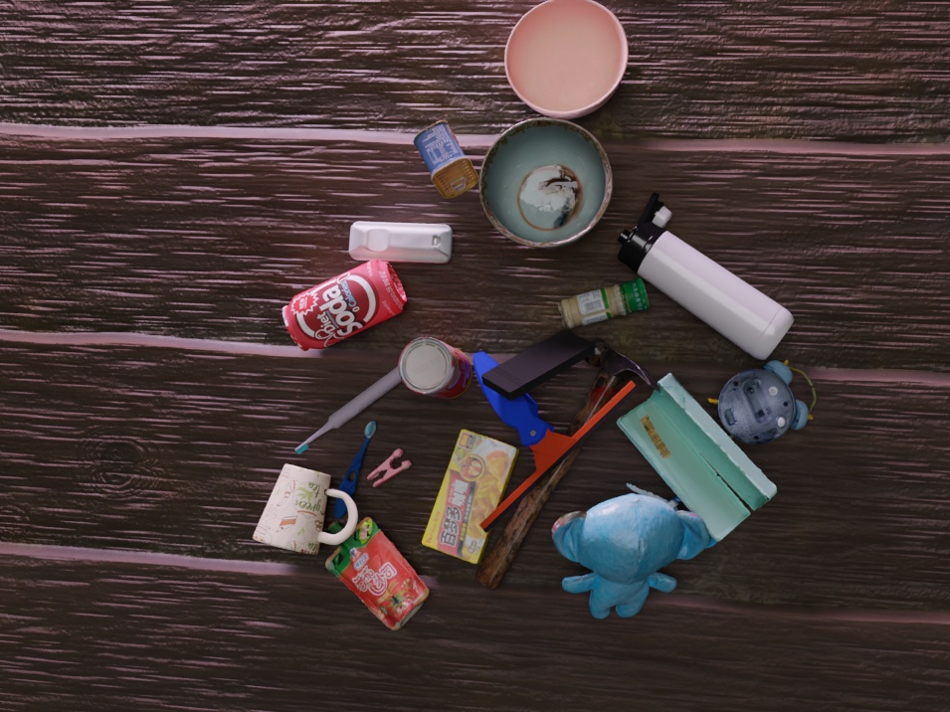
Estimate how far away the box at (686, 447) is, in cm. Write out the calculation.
Opposite edges: (643, 402), (748, 516)
Real size ≈ 18.3 cm
Size in pixels = sqrt((748 - 643)^2 + (516 - 402)^2) = 155 px
Focal length ≈ 910 px
Depth = focal length * real size / size in pixels = 910 * 18.3 / 155 = 107.4 cm
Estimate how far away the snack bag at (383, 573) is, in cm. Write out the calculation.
Opposite edges: (346, 540), (417, 610)
Real size ≈ 12.5 cm
Size in pixels = sqrt((417 - 346)^2 + (610 - 540)^2) = 100 px
Depth = focal length * real size / size in pixels = 910 * 12.5 / 100 = 113.8 cm
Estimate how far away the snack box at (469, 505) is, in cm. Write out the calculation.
Opposite edges: (490, 437), (447, 555)
Real size ≈ 15.6 cm
Size in pixels = sqrt((490 - 447)^2 + (555 - 437)^2) = 126 px
Depth = focal length * real size / size in pixels = 910 * 15.6 / 126 = 112.7 cm
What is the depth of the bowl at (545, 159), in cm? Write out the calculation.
Opposite edges: (479, 182), (612, 182)
Real size ≈ 16.4 cm
Size in pixels = 612 - 479 = 133 px
Depth = focal length * real size / size in pixels = 910 * 16.4 / 133 = 112.2 cm
